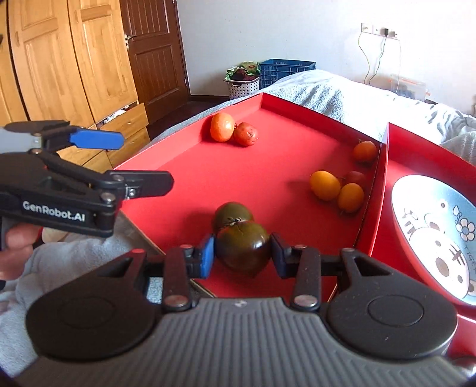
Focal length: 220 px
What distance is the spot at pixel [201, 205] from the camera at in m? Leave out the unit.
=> 0.233
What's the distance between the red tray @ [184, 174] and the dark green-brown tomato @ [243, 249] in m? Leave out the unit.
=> 0.167
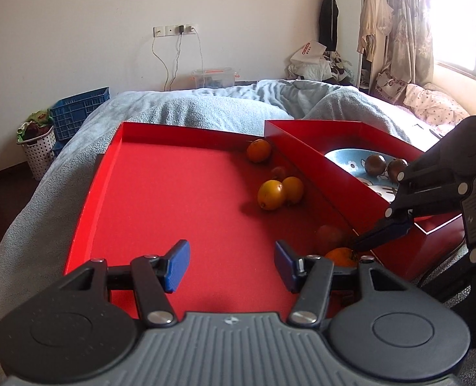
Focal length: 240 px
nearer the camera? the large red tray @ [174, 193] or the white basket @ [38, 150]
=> large red tray
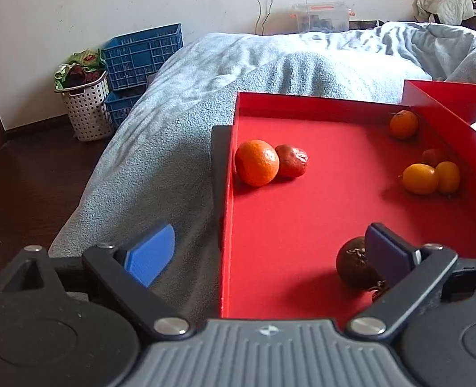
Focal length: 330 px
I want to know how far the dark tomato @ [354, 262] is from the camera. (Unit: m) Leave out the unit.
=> 0.198
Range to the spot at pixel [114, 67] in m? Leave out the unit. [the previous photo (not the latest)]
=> 1.554
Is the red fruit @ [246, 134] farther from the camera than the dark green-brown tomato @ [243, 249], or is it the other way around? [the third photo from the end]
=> red fruit
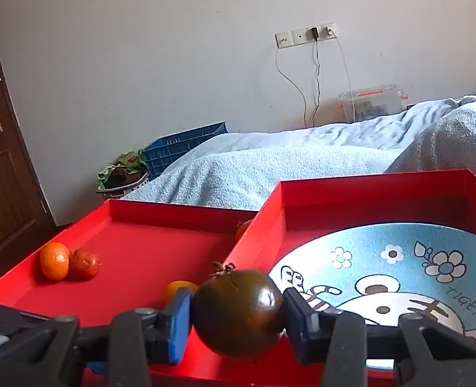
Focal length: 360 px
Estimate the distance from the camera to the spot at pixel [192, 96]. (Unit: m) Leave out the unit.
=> 2.146
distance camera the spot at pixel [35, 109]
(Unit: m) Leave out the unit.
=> 2.329
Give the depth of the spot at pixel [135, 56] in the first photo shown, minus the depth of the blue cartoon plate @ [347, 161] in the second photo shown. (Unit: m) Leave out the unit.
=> 1.327
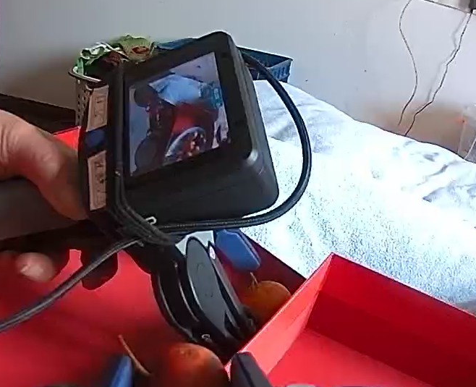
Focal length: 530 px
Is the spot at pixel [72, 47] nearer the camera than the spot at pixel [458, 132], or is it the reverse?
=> spot at pixel [458, 132]
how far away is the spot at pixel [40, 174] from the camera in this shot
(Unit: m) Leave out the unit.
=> 0.258
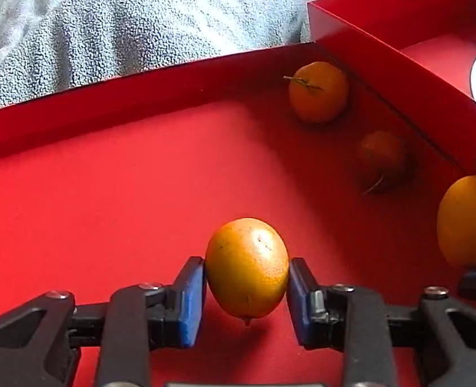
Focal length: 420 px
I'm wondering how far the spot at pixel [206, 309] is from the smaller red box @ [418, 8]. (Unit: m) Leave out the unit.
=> 0.287
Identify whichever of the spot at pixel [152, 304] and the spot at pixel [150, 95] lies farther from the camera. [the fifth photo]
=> spot at pixel [152, 304]
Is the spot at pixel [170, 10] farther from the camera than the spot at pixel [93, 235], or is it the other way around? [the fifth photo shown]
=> spot at pixel [170, 10]
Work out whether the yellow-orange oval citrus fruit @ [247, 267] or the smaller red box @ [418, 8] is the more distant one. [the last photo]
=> smaller red box
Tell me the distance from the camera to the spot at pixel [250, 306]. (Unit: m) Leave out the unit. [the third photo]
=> 0.209
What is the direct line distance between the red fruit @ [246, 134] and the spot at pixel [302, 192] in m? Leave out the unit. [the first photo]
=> 0.113
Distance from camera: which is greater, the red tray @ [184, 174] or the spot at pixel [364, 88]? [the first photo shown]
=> spot at pixel [364, 88]
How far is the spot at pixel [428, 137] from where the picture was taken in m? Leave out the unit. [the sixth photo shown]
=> 0.210
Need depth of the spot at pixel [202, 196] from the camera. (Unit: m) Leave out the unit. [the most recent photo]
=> 0.222
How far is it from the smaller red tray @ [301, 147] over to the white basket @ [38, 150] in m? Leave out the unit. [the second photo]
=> 1.781
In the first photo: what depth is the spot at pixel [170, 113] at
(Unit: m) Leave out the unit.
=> 2.354
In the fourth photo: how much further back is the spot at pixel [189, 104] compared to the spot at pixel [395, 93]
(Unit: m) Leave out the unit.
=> 0.457
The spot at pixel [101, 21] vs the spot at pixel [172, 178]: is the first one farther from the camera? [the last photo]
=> Yes
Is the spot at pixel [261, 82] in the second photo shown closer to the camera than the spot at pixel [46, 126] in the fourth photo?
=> Yes
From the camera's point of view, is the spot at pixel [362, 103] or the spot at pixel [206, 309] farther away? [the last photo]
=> spot at pixel [362, 103]
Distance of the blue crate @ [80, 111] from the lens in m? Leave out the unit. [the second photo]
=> 1.393
